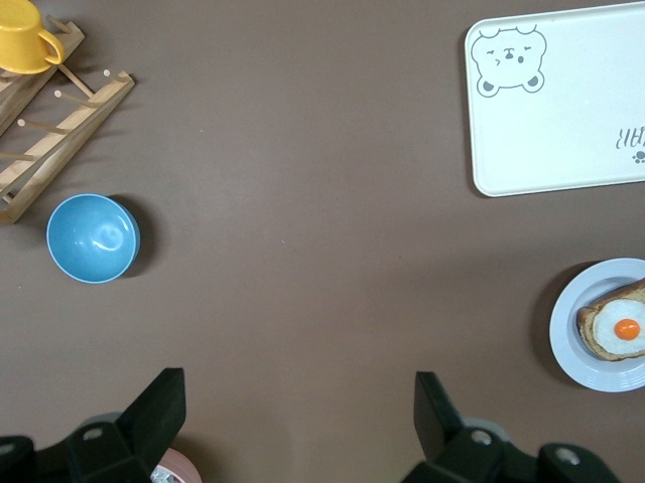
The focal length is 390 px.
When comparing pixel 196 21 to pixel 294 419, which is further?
pixel 294 419

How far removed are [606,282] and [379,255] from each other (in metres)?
0.365

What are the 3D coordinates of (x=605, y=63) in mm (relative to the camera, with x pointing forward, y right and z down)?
(595, 429, -280)

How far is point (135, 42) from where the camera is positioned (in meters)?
0.598

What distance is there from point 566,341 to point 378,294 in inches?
12.24

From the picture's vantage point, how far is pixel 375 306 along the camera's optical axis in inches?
25.41

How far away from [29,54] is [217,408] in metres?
0.597

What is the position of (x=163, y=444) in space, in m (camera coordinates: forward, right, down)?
(0.132, -0.055, 0.068)

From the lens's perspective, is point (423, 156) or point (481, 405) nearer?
point (423, 156)

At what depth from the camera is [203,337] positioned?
2.142 ft

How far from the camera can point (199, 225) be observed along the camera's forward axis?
0.631m

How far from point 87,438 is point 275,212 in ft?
1.760

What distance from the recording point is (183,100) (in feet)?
1.995

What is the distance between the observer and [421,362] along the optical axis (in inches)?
25.84

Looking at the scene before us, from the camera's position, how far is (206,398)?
66.6 cm

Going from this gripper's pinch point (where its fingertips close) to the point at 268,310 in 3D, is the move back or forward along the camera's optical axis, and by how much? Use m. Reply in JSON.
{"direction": "forward", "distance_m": 0.483}

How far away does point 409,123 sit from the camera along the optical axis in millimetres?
611

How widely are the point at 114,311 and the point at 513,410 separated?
2.289 ft

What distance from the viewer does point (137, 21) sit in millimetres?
595

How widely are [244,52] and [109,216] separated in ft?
1.097

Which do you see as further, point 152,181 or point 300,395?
point 300,395

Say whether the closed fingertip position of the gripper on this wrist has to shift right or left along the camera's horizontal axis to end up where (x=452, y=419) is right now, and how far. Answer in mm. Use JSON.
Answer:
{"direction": "right", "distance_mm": 48}

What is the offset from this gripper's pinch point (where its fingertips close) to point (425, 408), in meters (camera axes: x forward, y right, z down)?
(-0.031, 0.045, -0.006)

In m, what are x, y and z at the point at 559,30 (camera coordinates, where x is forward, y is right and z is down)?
(0.589, 0.356, -0.328)

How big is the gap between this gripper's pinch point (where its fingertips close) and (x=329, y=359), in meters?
0.509
